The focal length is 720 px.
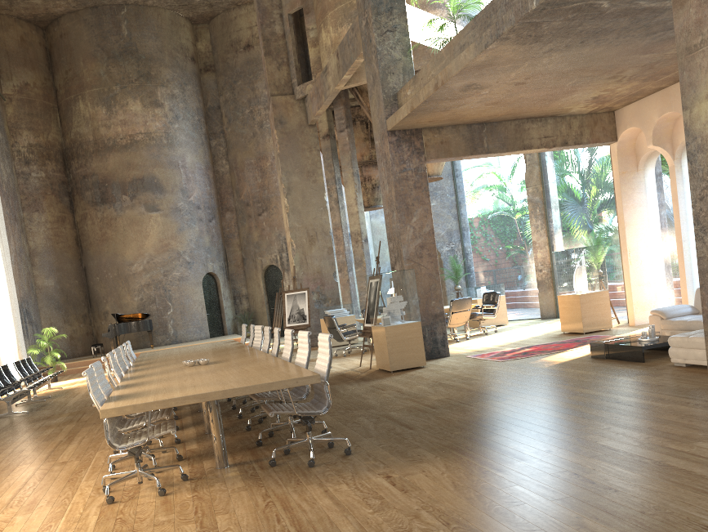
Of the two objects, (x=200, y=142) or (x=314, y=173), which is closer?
(x=314, y=173)

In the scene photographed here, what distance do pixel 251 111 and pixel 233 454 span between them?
20.7 meters

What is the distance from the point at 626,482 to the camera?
4196 mm

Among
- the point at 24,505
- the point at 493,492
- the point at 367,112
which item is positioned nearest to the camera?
the point at 493,492

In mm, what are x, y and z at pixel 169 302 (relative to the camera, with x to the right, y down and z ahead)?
(-6216, 1239, 24054)

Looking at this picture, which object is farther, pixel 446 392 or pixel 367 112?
pixel 367 112

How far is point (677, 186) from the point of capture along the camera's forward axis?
1241 centimetres

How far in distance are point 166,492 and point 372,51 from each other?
8.93 meters

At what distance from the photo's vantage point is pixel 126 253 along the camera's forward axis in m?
24.0

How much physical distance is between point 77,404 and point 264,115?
50.2ft

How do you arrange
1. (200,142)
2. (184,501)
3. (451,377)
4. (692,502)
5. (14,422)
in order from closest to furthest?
1. (692,502)
2. (184,501)
3. (451,377)
4. (14,422)
5. (200,142)

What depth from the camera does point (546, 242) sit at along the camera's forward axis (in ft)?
57.2

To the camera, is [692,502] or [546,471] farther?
[546,471]

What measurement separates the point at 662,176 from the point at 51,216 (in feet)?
95.4

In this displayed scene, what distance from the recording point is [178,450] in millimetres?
6978

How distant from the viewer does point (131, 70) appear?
2429 cm

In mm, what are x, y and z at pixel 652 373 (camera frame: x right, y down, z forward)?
(3263, 1182, 7845)

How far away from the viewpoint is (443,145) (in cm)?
1238

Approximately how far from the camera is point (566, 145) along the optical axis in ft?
42.5

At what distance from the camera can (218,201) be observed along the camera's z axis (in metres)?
26.5

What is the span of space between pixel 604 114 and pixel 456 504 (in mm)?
10601

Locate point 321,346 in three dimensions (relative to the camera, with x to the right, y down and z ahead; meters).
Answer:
(-0.28, 0.68, 6.07)

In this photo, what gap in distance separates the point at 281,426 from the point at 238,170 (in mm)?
20408
